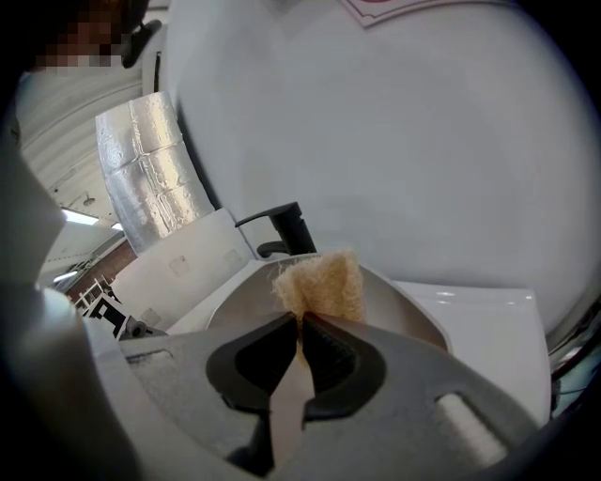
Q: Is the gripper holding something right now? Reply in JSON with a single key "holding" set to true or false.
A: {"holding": true}
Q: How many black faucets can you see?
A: There is one black faucet.
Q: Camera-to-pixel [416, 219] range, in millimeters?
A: 164
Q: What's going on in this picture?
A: A gripper with black fingertips holds a tan, fuzzy sponge-like piece over a sink with a black faucet, with a white wall-like surface behind and a shiny silver foil-like covering off to the left.
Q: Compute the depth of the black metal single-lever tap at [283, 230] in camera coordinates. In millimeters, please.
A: 184
